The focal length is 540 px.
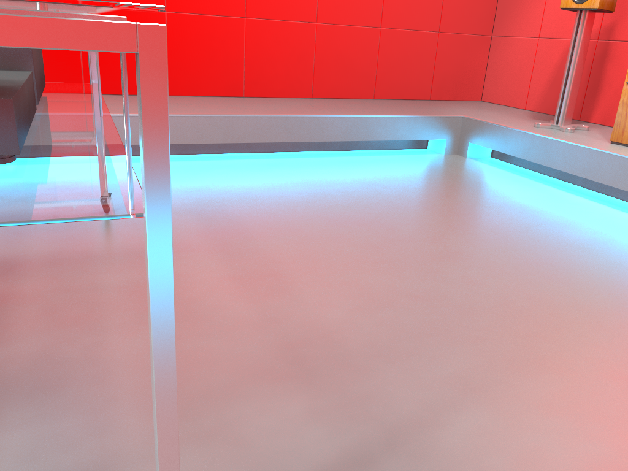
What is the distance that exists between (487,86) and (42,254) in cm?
372

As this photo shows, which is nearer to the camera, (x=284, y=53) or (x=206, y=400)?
(x=206, y=400)

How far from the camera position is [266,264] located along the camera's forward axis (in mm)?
1681

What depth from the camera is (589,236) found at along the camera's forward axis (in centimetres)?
213

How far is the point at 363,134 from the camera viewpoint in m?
3.23

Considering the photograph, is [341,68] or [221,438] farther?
[341,68]

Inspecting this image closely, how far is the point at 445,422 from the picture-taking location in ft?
3.39

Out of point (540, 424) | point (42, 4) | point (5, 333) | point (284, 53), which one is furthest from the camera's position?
point (284, 53)

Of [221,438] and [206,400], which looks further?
[206,400]

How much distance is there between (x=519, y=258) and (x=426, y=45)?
2681 millimetres

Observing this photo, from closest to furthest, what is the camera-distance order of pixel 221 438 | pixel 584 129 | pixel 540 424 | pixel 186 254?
pixel 221 438 → pixel 540 424 → pixel 186 254 → pixel 584 129

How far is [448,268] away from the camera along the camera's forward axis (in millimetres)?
1738

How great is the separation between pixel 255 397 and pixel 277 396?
0.04 meters

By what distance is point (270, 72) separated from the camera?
3.69 m

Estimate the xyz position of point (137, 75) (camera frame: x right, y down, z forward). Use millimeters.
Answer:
(-160, -144, 491)

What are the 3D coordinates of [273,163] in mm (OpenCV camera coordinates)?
(-221, -396, 2986)

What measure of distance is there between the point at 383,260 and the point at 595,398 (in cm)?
77

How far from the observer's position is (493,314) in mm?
1460

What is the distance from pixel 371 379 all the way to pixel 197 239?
92 centimetres

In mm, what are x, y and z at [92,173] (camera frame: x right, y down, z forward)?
(-299, -83, 736)

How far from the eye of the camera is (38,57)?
1.34 meters

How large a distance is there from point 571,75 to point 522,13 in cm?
119

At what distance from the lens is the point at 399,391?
1.12 metres
